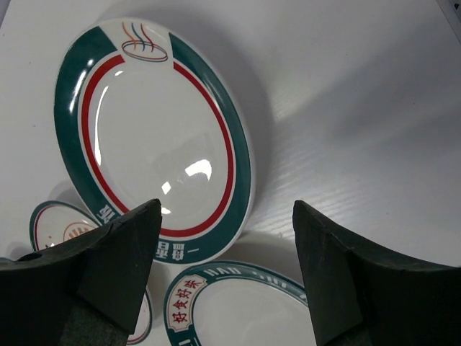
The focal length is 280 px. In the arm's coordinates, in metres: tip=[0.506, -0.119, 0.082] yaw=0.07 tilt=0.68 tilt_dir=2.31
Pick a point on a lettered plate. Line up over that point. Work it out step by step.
Lettered plate: pixel (56, 221)
Going straight down, the gripper lands at: (270, 169)
Gap right in the image ≈ -0.269 m
Gap up in the image ≈ -0.108 m
Image right, in the arm's axes = (cos(yaw), sin(yaw)) = (cos(0.07), sin(0.07)) = (0.998, 0.070)
Image up, in the arm's axes = (-sin(yaw), cos(yaw)) = (-0.070, 0.998)
Move = gap right × image right + gap up × image up = -0.269 × (0.998, 0.070) + (-0.108) × (-0.070, 0.998) = (-0.261, -0.127) m
Goal = tip + move = (0.506, -0.119) + (-0.261, -0.127) = (0.245, -0.246) m
Length of the move = √((-0.261)² + (-0.127)²) = 0.290 m
Lined up already (within 0.02 m)? 0.290 ≥ 0.02, so no
